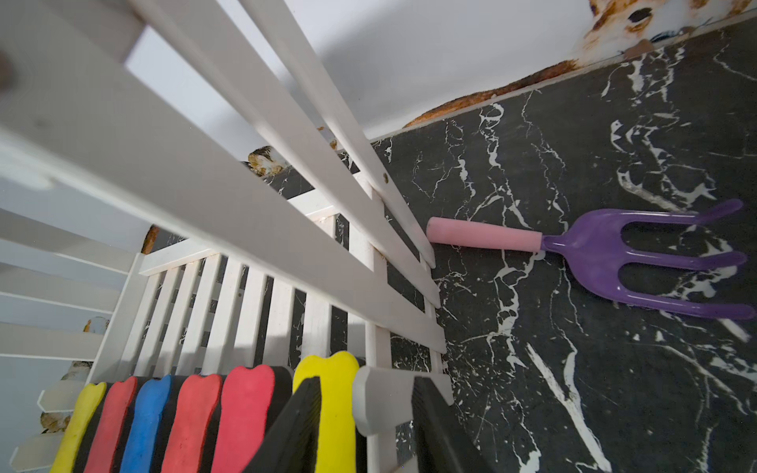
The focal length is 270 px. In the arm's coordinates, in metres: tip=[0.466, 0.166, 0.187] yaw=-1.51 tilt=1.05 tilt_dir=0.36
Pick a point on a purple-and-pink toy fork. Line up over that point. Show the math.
Purple-and-pink toy fork: at (614, 254)
Spot straight below the gripper: (392, 392)
Error right in the picture: about 0.136 m
Error up in the picture: about 0.093 m
Picture right, in the arm's axes = (cos(yaw), sin(yaw)) = (cos(-1.51), sin(-1.51)) = (0.061, -0.998)
Picture up, in the arm's axes = (-sin(yaw), cos(yaw)) = (0.998, 0.061)
Move = error right * picture right + error up * picture up = 0.136 * (0.061, -0.998) + 0.093 * (0.998, 0.061) = (0.101, -0.130) m
Goal = tip + move = (0.466, 0.166) + (0.101, -0.130) = (0.567, 0.036) m
Length of the move = sqrt(0.101^2 + (-0.130)^2) = 0.165 m
Lined up already (within 0.02 m)? 0.165 >= 0.02, so no
